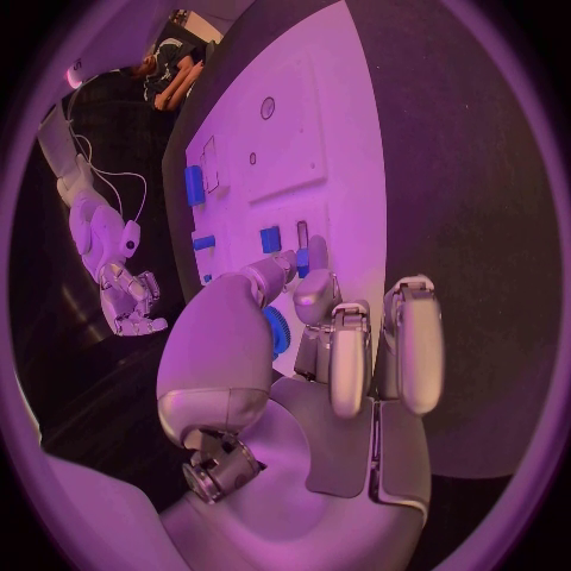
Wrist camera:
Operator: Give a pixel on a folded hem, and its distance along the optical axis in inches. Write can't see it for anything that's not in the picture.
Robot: can't see it
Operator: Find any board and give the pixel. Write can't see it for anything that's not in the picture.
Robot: (345, 156)
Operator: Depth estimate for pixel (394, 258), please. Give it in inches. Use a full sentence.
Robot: Pixel (394, 258) has a depth from the camera of 4.7 inches.
